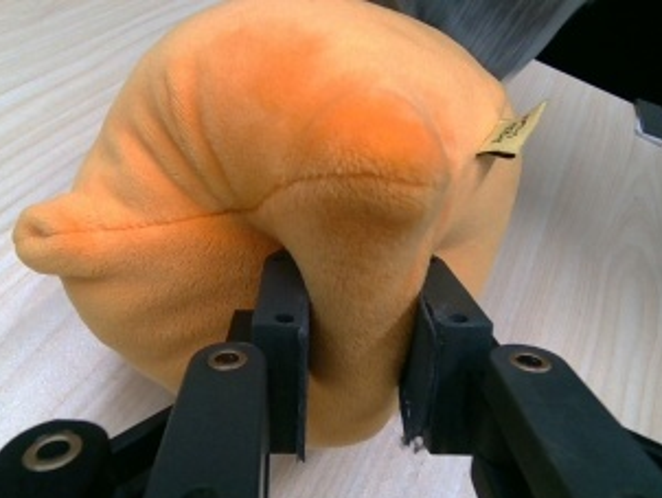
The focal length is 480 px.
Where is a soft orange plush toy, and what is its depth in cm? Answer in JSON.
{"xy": [307, 112], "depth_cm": 7.9}
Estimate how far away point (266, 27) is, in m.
0.085
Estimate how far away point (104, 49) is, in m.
0.271
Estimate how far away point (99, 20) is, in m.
0.288
